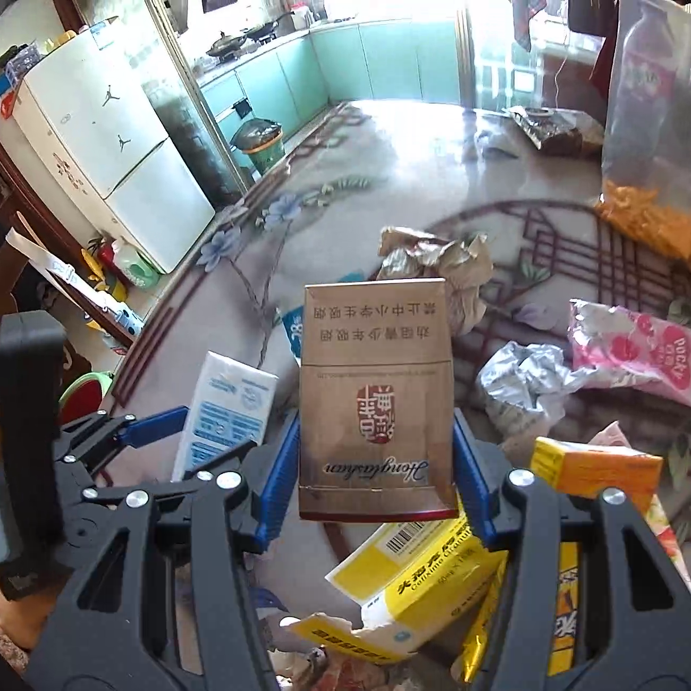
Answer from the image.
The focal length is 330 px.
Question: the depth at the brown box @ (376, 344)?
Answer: 11.3 cm

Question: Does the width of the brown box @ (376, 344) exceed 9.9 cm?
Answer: No

